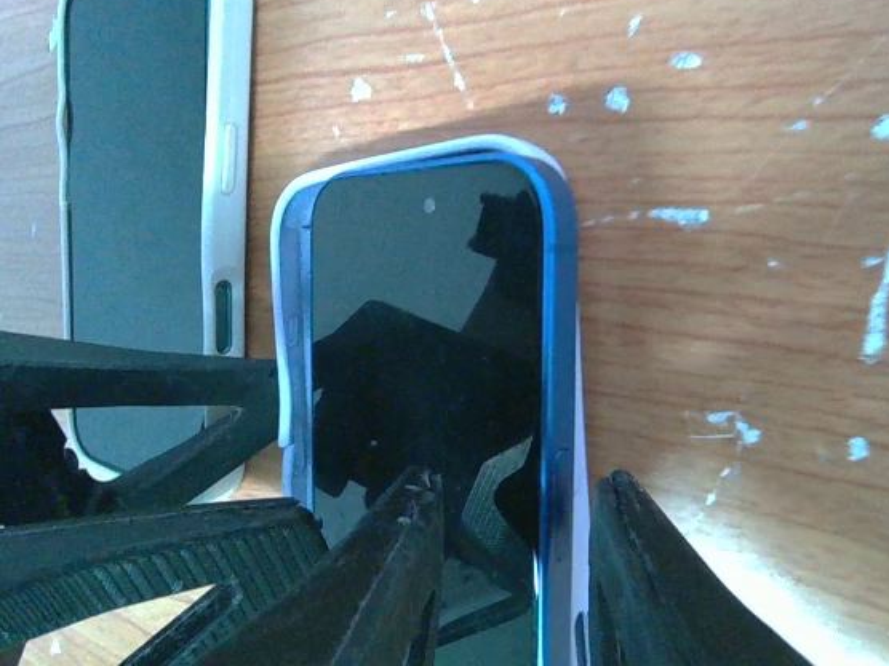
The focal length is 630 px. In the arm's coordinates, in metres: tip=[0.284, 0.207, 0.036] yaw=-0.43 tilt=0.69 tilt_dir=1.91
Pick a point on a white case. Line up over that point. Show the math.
White case: at (146, 205)
Spot straight below the gripper: (590, 451)
Gap right in the image ≈ -0.125 m
Gap up in the image ≈ 0.055 m
Image right, in the arm's axes = (cos(yaw), sin(yaw)) = (cos(-0.43), sin(-0.43)) = (0.909, -0.417)
Image up, in the arm's axes = (-sin(yaw), cos(yaw)) = (0.417, 0.909)
Move = gap right × image right + gap up × image up = -0.125 × (0.909, -0.417) + 0.055 × (0.417, 0.909) = (-0.091, 0.102) m
Target = tip + move = (0.284, 0.207) + (-0.091, 0.102) = (0.193, 0.309) m
Distance to move = √((-0.091)² + 0.102²) = 0.137 m
Lined up already (within 0.02 m)? 0.137 ≥ 0.02, so no
